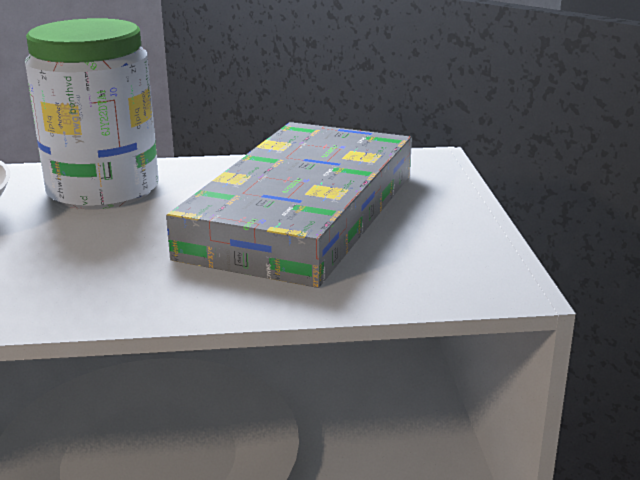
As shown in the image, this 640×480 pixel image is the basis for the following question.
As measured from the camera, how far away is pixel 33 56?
24.62 inches

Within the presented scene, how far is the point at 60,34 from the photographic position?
627 millimetres

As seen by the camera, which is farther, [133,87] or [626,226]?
[626,226]

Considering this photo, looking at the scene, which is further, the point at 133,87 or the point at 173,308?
the point at 133,87

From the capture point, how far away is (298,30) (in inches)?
43.67

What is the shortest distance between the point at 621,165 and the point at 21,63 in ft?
10.927

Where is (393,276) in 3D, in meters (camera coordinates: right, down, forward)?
(0.047, 0.023, 0.563)

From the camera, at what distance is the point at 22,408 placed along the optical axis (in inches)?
30.16

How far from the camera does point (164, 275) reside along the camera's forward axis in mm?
567

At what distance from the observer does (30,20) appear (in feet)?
12.119

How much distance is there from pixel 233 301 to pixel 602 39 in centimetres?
50.6

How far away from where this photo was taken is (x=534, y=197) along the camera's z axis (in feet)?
3.140

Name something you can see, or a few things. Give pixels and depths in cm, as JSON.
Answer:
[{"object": "jar", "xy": [92, 112], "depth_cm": 62.5}]

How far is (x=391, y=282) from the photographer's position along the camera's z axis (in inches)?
21.88

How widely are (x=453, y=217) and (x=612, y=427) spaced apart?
47.4 cm

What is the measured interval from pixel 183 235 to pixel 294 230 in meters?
0.078

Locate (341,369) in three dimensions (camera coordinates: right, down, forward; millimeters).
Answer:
(20, 120, 816)

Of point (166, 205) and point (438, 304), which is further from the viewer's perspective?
point (166, 205)
